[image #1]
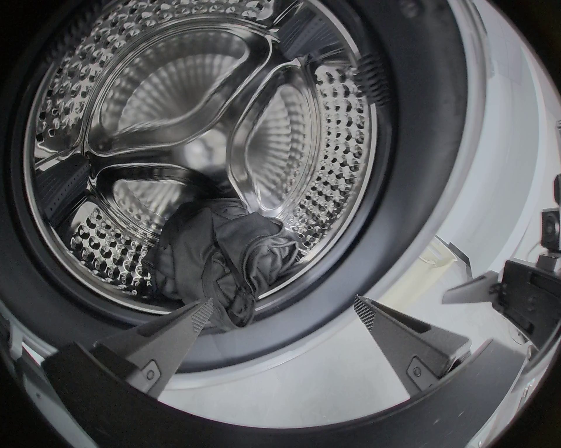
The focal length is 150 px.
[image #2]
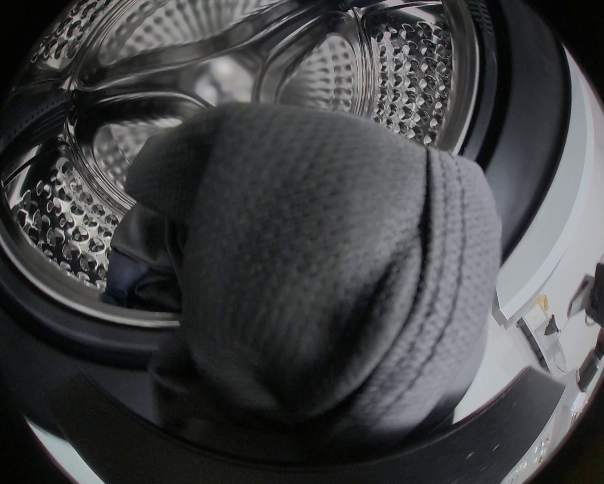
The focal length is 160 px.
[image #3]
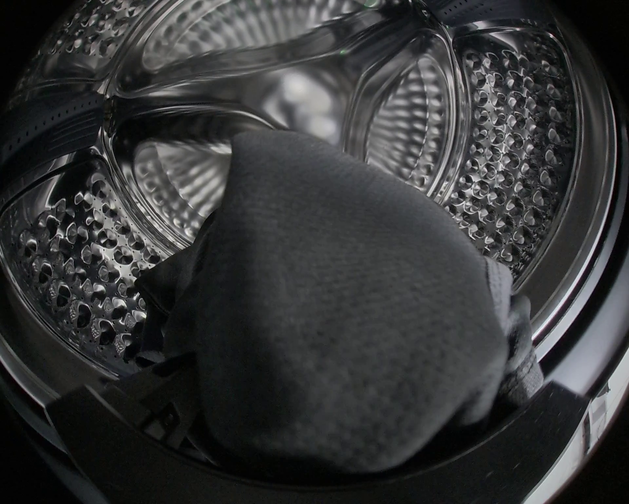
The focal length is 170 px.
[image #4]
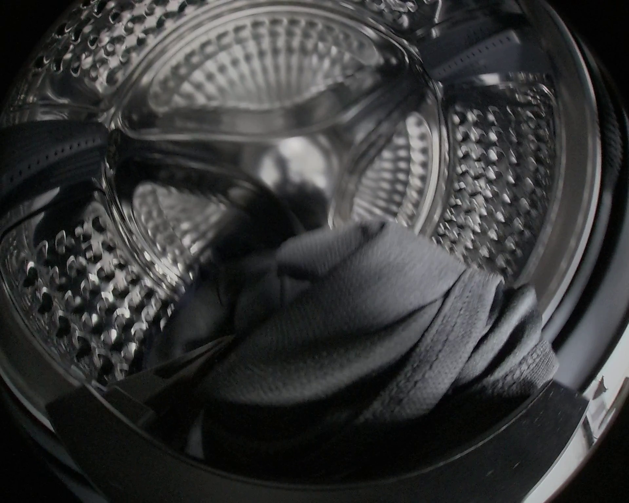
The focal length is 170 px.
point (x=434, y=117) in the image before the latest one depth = 18.0 centimetres
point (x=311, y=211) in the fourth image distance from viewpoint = 19.3 centimetres
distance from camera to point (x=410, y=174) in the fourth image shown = 24.2 centimetres
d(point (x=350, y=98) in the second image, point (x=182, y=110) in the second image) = 27.5 centimetres
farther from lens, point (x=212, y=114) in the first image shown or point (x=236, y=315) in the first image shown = Point (x=212, y=114) in the first image shown
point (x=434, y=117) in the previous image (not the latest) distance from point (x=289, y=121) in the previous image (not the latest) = 22.2 centimetres
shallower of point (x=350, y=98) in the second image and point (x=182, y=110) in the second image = Point (x=182, y=110) in the second image
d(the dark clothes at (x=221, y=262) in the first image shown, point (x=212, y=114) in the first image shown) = 23.7 centimetres
